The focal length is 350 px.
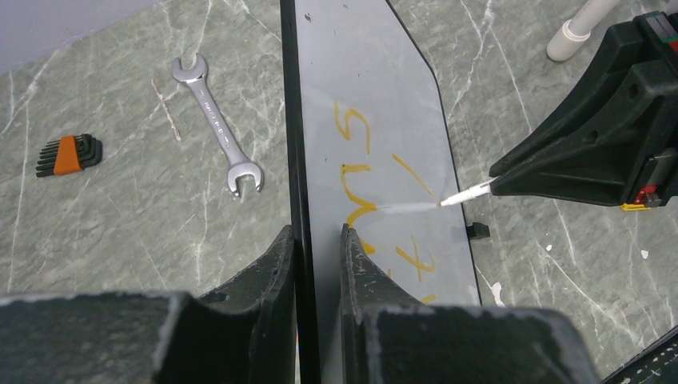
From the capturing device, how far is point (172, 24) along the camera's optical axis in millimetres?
488

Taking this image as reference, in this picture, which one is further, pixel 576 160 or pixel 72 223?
pixel 72 223

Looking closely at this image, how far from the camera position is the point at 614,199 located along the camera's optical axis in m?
0.228

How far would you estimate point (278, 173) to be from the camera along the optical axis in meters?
0.421

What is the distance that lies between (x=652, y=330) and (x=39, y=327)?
1.672ft

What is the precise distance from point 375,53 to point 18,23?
19.16 inches

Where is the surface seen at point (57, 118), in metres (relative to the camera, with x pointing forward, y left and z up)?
(0.449, 0.368, 0.100)

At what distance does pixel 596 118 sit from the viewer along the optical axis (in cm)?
19.8

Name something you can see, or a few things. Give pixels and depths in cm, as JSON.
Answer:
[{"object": "silver wrench", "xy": [217, 124], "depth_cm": 43.9}]

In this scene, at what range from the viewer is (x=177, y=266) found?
391 mm

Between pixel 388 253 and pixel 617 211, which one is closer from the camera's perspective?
pixel 388 253

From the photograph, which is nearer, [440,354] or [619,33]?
[440,354]

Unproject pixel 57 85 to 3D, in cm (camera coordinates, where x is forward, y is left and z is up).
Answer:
(46.3, 38.1, 14.8)

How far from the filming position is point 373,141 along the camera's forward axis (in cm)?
20.4

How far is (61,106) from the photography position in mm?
454

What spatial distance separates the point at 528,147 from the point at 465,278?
0.139 m

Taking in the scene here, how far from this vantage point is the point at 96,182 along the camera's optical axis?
42.2 cm

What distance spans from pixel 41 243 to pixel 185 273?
18.1 cm
